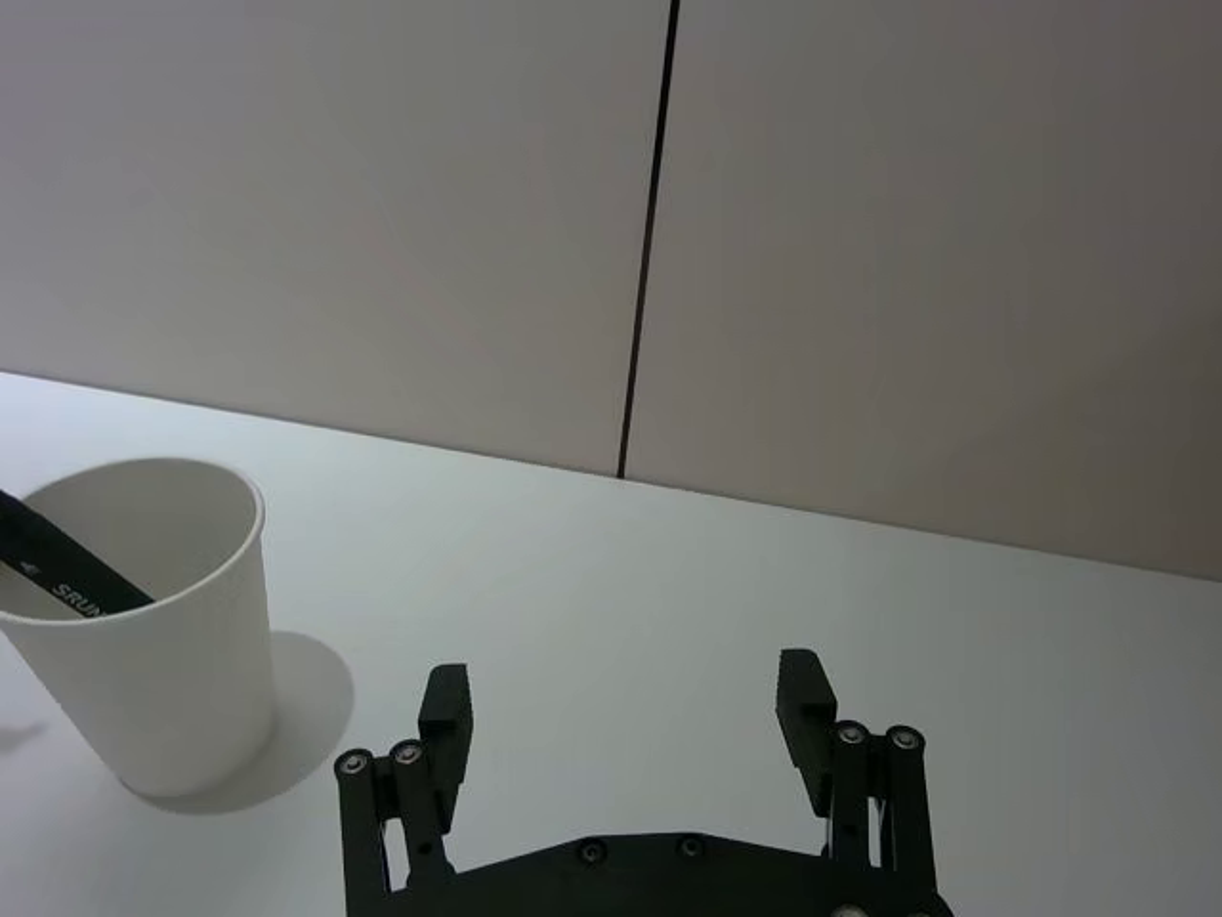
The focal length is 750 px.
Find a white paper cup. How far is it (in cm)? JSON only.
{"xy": [163, 682], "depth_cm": 25.2}
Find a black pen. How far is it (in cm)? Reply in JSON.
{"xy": [35, 545], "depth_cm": 24.9}
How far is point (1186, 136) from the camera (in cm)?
32.8
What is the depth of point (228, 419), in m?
0.516
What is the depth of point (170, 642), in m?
0.242
